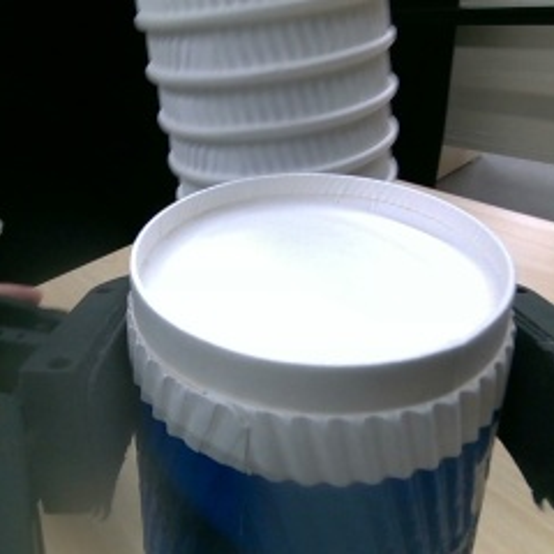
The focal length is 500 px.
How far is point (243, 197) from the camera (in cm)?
10.1
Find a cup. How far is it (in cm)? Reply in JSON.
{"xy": [322, 324], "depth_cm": 7.0}
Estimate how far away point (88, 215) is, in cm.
130.2
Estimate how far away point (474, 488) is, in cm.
7.5
